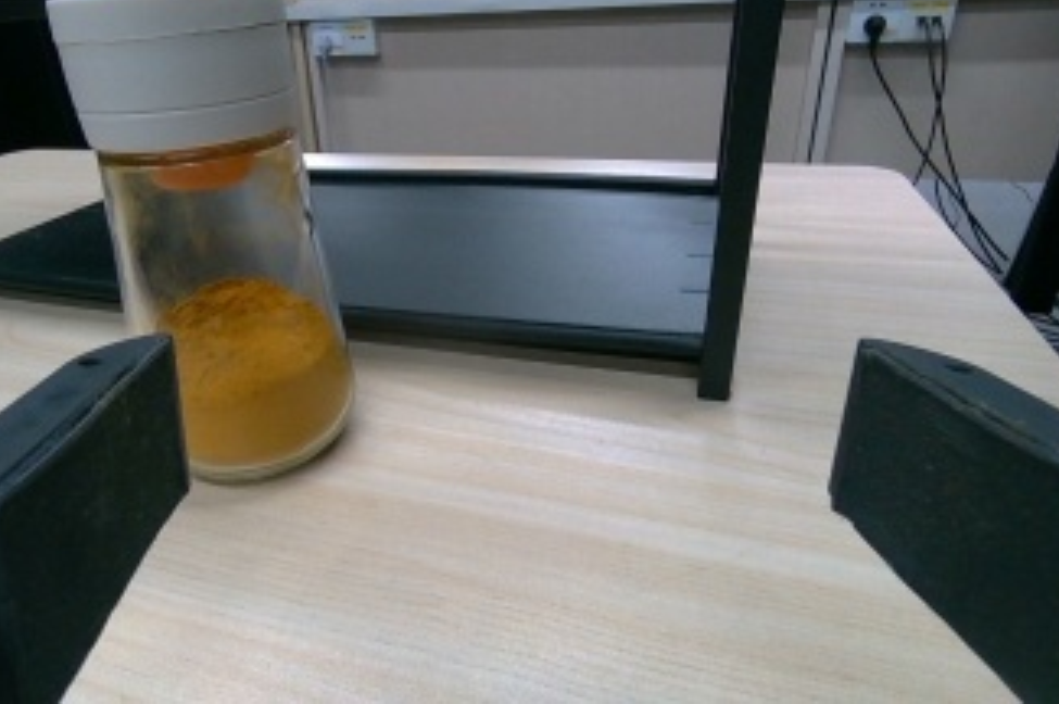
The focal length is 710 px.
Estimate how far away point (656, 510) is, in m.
0.241
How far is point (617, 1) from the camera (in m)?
1.394
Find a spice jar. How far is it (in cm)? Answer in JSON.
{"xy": [174, 47], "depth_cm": 20.0}
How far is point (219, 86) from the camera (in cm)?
21.0
